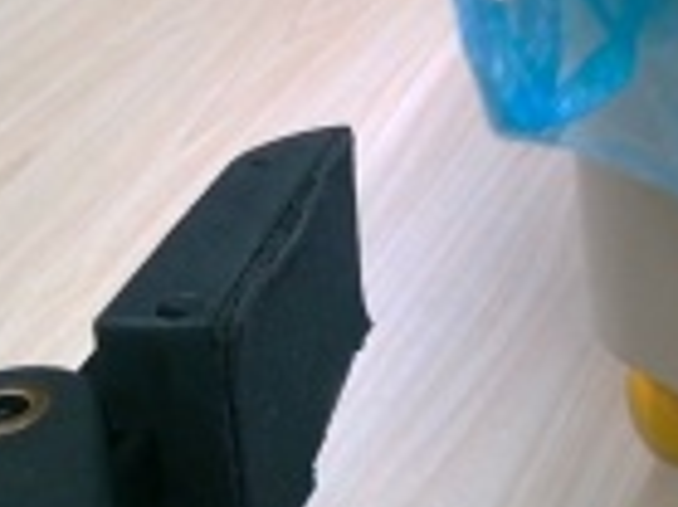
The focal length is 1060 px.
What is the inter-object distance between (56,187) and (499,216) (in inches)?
7.45

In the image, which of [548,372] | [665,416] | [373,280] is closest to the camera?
[665,416]

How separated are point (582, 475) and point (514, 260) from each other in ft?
0.302

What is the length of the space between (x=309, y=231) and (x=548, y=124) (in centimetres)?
9.9

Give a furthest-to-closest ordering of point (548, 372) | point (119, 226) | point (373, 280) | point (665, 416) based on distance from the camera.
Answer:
point (119, 226) → point (373, 280) → point (548, 372) → point (665, 416)

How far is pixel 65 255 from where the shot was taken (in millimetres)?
461

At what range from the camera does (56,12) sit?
54.4 cm

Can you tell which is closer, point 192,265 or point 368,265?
point 192,265

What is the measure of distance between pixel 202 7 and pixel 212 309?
18.64 inches

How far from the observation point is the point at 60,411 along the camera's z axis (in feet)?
0.241

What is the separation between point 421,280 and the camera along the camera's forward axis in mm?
423

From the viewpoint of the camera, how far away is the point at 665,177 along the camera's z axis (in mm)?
166

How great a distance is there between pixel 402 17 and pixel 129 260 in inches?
6.61

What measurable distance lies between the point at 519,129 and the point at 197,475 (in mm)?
118

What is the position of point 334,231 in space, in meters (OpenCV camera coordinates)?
(0.000, -0.002, 0.096)

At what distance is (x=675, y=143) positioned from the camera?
16.8cm

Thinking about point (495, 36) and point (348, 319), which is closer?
point (348, 319)

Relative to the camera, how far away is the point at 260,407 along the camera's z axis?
80 mm

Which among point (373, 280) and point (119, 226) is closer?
point (373, 280)

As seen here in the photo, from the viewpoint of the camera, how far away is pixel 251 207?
0.091m

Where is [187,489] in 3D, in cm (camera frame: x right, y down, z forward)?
(-1.0, 1.6, 7.8)

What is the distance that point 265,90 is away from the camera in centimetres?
49.2

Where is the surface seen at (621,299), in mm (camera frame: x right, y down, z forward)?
(76, 13, 280)
